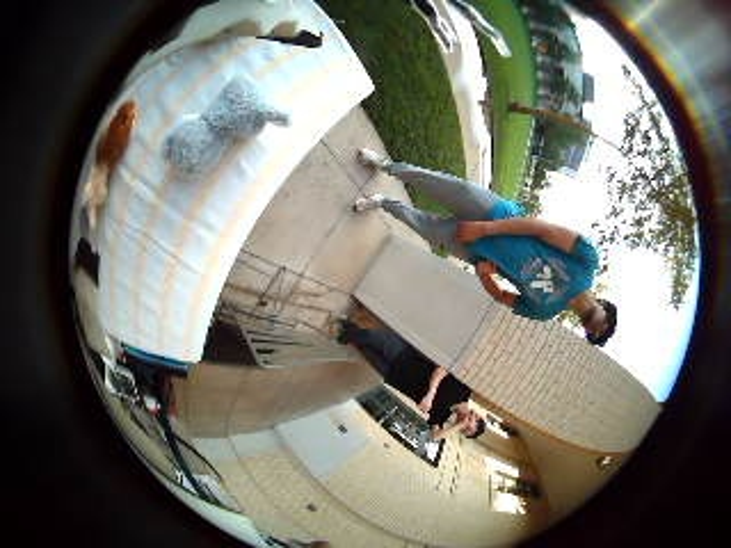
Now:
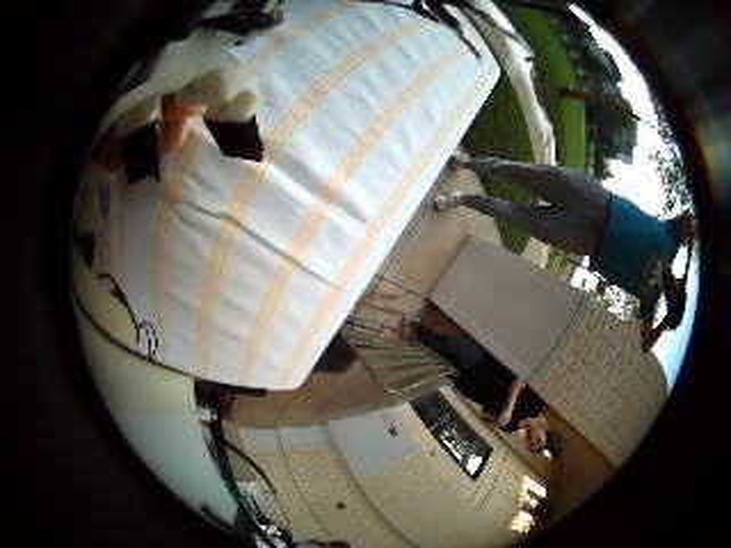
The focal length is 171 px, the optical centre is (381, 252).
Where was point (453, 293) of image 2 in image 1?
[376, 290]
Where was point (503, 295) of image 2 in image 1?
[421, 291]
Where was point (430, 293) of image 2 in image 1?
[354, 290]
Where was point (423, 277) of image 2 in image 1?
[346, 275]
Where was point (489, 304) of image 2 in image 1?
[408, 300]
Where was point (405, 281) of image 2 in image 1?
[327, 279]
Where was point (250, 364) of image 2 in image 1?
[164, 332]
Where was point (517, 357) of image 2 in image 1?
[437, 348]
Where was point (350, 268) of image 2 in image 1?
[211, 263]
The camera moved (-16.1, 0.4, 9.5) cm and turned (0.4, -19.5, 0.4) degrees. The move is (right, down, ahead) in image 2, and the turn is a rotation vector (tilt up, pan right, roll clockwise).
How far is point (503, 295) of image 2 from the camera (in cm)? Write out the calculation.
Same point in image 1: (421, 291)
Lens distortion: too large to triangulate
Depth ~ 119.0 cm
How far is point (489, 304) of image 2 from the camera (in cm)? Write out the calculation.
Same point in image 1: (408, 300)
Lens distortion: too large to triangulate
Depth ~ 124.7 cm
